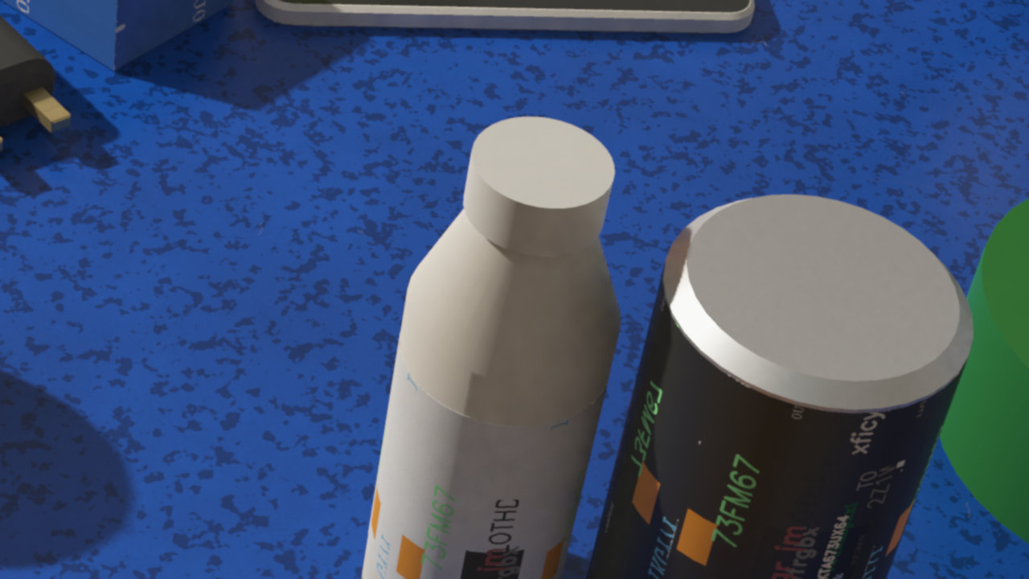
Is pixel x=1020, y=297 nearer the camera than pixel x=516, y=412, or is it the reverse? Tell me briefly. Pixel x=516, y=412, by the look of it.
Tell me if the bottle at x=501, y=367 is nearer to the camera than 30 centimeters. No.
Which is further into the scene, pixel x=469, y=203 or pixel x=848, y=26? Tell me briefly. pixel x=848, y=26
How far away from the viewer does pixel x=366, y=401 sit? Tell me briefly. Approximately 64.2 centimeters.
Need depth of pixel x=726, y=211 from the camera. Tell me briefly. Maybe 52.7 centimeters.
How much distance separates the camera from pixel x=473, y=396? Answer in a sentence. It's about 52.5 centimeters away.
